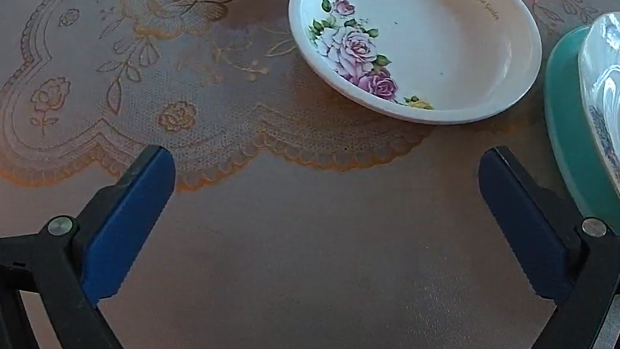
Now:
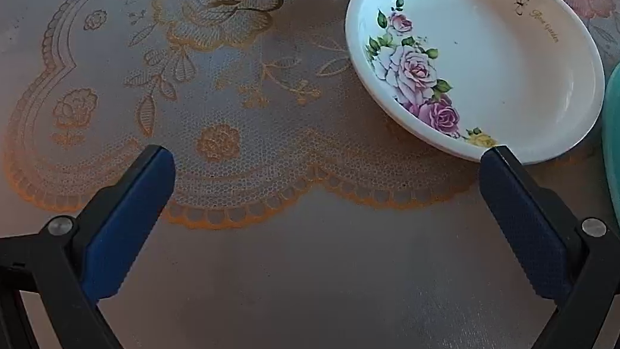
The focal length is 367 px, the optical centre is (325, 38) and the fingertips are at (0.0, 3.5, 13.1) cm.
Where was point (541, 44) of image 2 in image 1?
[481, 21]
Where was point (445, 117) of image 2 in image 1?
[383, 87]
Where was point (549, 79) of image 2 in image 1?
[488, 52]
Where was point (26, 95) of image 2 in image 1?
[6, 87]
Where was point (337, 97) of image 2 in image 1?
[284, 73]
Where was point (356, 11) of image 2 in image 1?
out of view
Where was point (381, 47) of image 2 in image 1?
[325, 29]
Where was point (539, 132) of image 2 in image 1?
[476, 97]
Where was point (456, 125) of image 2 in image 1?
[394, 94]
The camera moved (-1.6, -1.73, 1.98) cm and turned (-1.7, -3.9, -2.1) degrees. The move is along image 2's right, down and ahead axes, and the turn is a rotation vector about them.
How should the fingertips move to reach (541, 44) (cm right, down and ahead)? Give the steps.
In image 1: (481, 21)
Lens distortion: too large to triangulate
Depth ≈ 20.7 cm
Right of the camera ≈ 14.0 cm
Down from the camera ≈ 0.4 cm
Offset = (right, down, depth) - fingertips = (14.0, 0.4, 20.7) - (0.0, 3.5, 13.1) = (14.0, -3.1, 7.6) cm
Would closing now pinch that exact spot? no
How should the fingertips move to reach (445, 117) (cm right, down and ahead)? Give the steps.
In image 1: (383, 87)
Lens distortion: too large to triangulate
Depth ≈ 17.4 cm
Right of the camera ≈ 6.0 cm
Down from the camera ≈ 3.9 cm
Offset = (right, down, depth) - fingertips = (6.0, 3.9, 17.4) - (0.0, 3.5, 13.1) = (6.0, 0.4, 4.3) cm
Would closing now pinch that exact spot? no
